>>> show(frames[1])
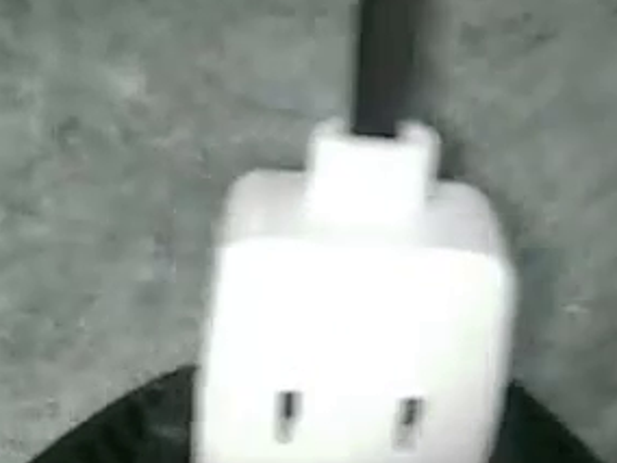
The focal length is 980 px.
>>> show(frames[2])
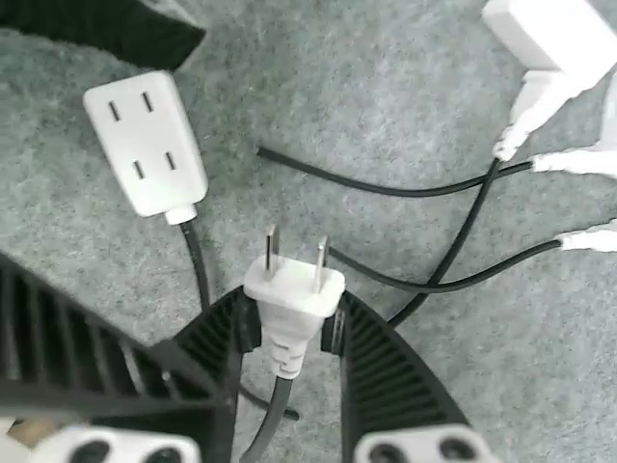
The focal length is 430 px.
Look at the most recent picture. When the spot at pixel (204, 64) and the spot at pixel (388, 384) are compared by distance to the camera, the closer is the spot at pixel (388, 384).
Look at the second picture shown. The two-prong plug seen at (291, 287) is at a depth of 10.8 cm.
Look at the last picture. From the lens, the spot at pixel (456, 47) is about 18.4 cm away.
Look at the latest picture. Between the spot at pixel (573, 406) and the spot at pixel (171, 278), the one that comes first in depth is the spot at pixel (171, 278).
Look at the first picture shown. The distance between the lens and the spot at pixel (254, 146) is 10.5 cm.
